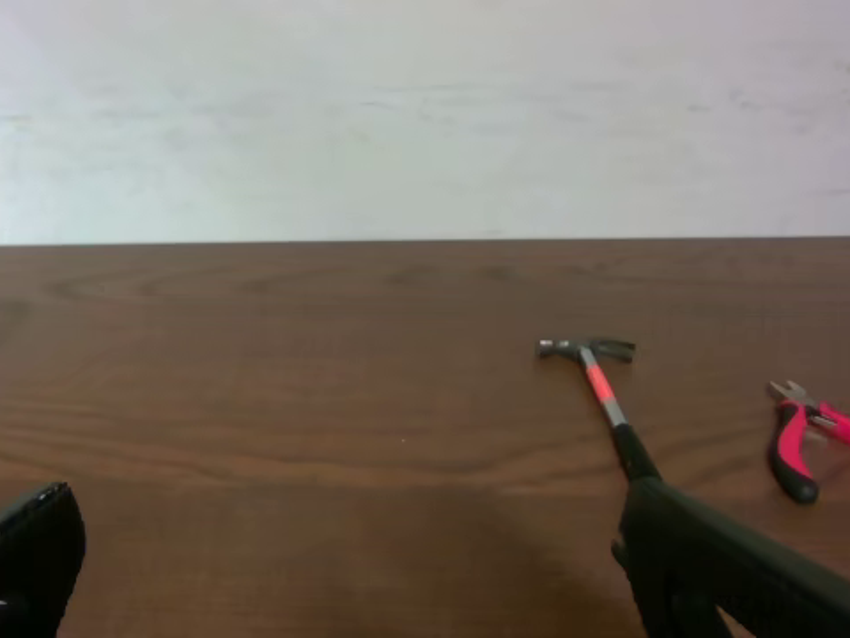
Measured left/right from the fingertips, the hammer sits 0.17 m right.
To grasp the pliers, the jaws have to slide right.
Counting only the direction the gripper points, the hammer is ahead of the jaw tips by 0.29 m.
